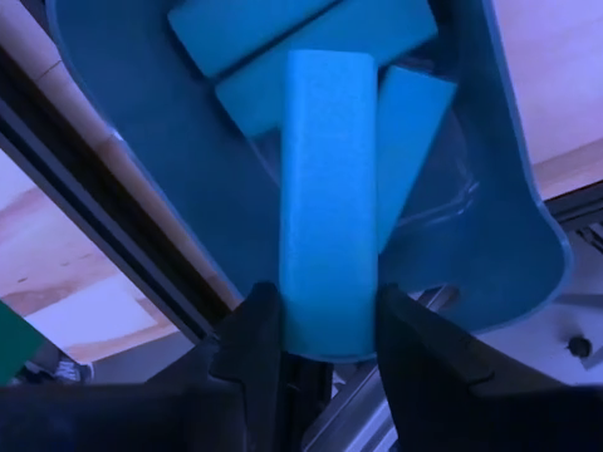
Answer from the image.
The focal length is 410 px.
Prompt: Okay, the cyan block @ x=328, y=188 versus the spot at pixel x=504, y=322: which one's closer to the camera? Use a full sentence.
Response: Comparing the cyan block @ x=328, y=188 with the spot at pixel x=504, y=322, the nearer to the camera is the cyan block @ x=328, y=188.

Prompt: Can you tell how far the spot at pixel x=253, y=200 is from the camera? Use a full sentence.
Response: From the viewpoint of this photo, the spot at pixel x=253, y=200 is 16.2 centimetres away.

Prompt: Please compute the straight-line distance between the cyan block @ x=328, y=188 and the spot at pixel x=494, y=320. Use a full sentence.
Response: The distance from the cyan block @ x=328, y=188 to the spot at pixel x=494, y=320 is 8.4 centimetres.

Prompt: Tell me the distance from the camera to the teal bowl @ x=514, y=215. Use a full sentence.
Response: Along the camera's viewing axis, the teal bowl @ x=514, y=215 is 14.5 centimetres out.

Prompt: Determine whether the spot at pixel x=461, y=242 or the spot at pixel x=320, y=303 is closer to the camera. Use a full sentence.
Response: From the camera's viewpoint, the closer of the spot at pixel x=461, y=242 and the spot at pixel x=320, y=303 is the spot at pixel x=320, y=303.

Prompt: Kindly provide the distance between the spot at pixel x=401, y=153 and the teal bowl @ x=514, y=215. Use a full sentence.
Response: The Euclidean distance from the spot at pixel x=401, y=153 to the teal bowl @ x=514, y=215 measures 4.5 centimetres.

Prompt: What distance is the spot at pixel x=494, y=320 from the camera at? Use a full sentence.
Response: Looking through the camera, the spot at pixel x=494, y=320 is about 14.1 centimetres away.

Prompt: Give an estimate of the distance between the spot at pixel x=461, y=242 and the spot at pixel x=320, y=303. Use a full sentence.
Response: The 3D distance between the spot at pixel x=461, y=242 and the spot at pixel x=320, y=303 comes to 9.1 centimetres.

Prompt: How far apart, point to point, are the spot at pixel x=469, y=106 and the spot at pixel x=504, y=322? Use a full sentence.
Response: The direct distance between the spot at pixel x=469, y=106 and the spot at pixel x=504, y=322 works out to 7.6 centimetres.

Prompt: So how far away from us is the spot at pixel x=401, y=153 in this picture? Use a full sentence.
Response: The photo places the spot at pixel x=401, y=153 at a depth of 15.1 centimetres.

